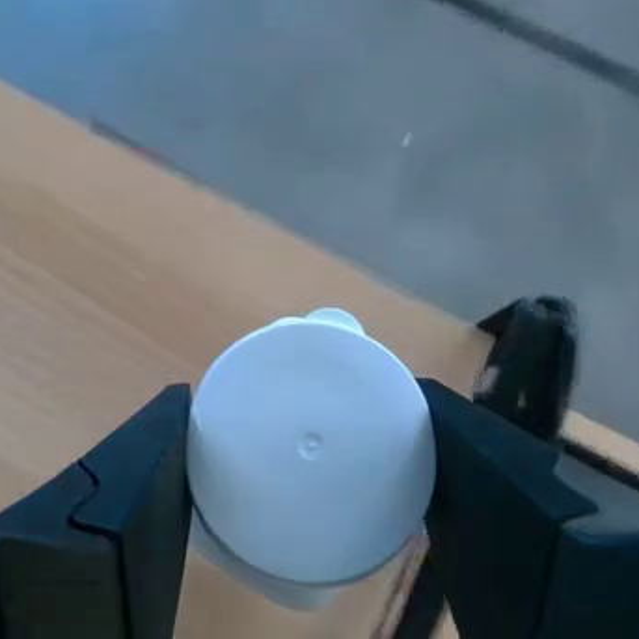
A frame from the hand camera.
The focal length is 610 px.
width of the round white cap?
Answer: 4 centimeters
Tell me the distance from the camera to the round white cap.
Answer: 9 centimeters
